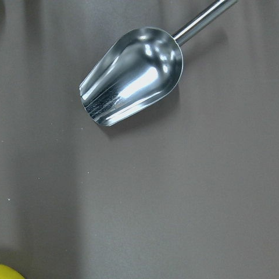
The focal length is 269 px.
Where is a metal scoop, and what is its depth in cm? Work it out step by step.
Position in the image: (134, 75)
Edge pixels: (132, 30), (181, 75)
Apparent span = √((181 − 132)² + (75 − 30)²) = 67 px
Physical span ≈ 8.8 cm
Distance from the camera = focal length × physical span ÷ apparent span = 269 × 8.8 ÷ 67 = 35.3 cm
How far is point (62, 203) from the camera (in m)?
0.378
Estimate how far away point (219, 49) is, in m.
0.384
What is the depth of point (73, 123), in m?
0.384
